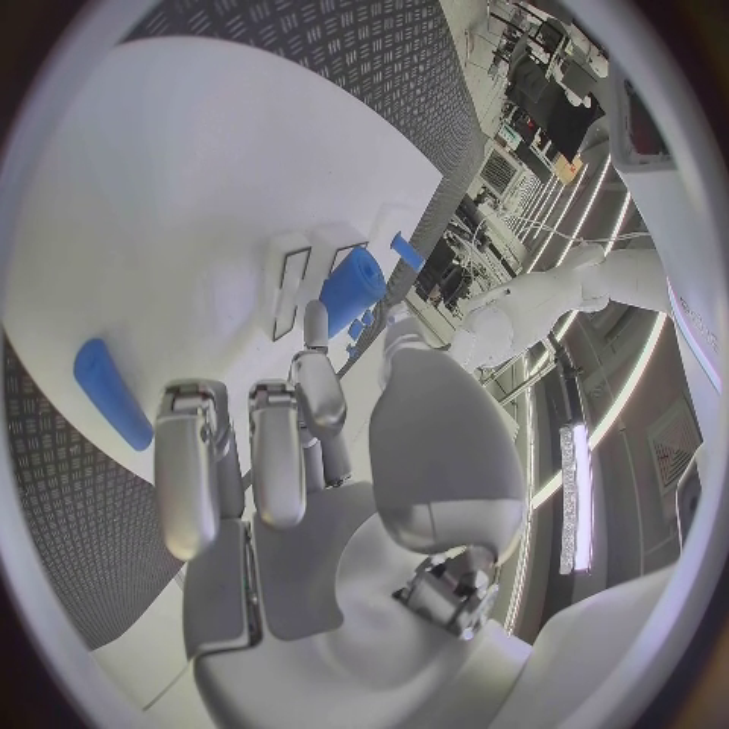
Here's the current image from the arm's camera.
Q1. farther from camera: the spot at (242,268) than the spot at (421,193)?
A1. no

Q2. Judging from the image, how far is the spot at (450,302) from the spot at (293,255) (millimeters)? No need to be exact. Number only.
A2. 1930

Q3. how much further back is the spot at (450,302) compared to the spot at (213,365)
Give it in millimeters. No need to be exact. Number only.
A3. 1650

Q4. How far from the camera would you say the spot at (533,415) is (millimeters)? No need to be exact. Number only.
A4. 2242

